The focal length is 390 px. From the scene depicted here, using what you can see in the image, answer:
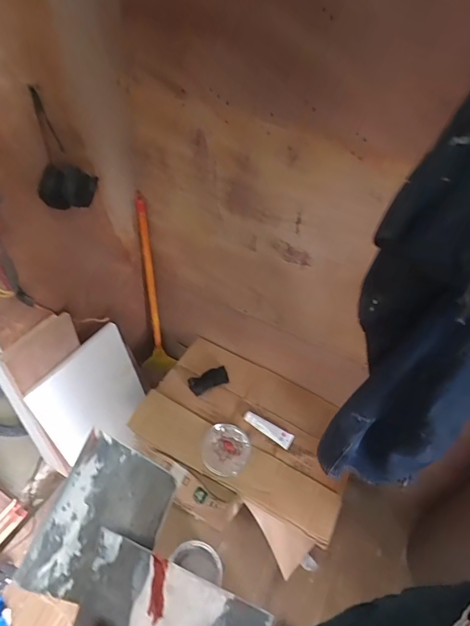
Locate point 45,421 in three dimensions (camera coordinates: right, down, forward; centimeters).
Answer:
(-53.7, 30.6, 111.6)

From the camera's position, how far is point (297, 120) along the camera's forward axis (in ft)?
2.844

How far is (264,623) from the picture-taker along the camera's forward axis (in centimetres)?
27.9

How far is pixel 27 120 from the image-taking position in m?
0.778

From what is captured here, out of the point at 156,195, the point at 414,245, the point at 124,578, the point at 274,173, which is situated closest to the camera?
the point at 124,578

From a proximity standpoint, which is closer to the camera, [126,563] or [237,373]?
[126,563]

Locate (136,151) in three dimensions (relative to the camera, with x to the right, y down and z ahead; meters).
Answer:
(-0.273, -0.447, 1.089)

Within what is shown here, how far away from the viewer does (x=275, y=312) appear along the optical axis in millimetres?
1260

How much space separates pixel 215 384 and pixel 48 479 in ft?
2.566

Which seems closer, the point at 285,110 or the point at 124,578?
the point at 124,578

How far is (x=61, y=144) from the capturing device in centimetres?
85.7

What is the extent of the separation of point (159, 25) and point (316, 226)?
547 millimetres

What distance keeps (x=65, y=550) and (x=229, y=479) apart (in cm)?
89.7

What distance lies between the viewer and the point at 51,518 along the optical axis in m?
0.339

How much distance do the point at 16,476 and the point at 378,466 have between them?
134.9 centimetres

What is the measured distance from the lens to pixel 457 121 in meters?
0.333

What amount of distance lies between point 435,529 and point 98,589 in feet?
5.014

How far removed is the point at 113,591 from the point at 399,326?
1.421 ft

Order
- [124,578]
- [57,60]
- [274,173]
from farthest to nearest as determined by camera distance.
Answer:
[274,173]
[57,60]
[124,578]

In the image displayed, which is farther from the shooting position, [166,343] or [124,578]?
[166,343]

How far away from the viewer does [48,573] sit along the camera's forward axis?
0.322 m

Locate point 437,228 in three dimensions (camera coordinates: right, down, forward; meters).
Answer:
(0.190, -0.079, 0.368)

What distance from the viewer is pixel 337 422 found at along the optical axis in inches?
29.26
